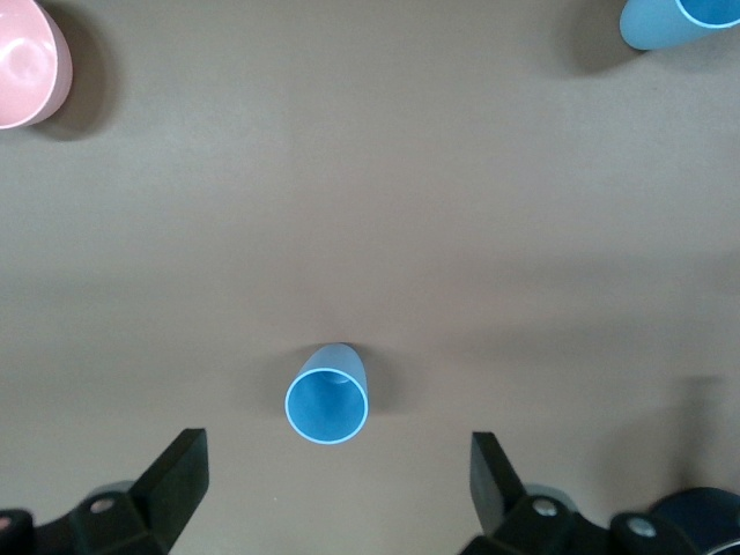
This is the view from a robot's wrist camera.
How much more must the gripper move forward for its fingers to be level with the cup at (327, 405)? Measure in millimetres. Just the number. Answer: 310
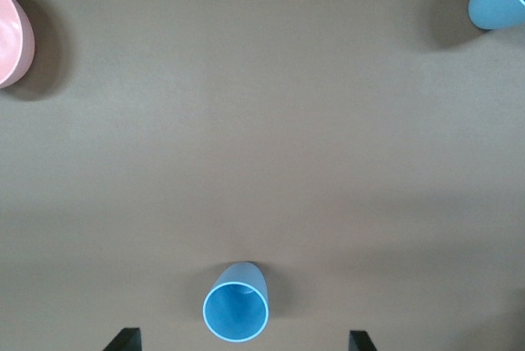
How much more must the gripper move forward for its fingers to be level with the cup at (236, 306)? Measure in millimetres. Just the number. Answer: 314
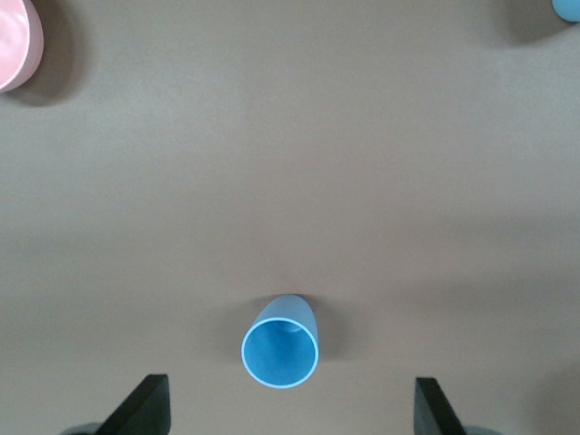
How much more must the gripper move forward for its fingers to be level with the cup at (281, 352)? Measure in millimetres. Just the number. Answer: 310
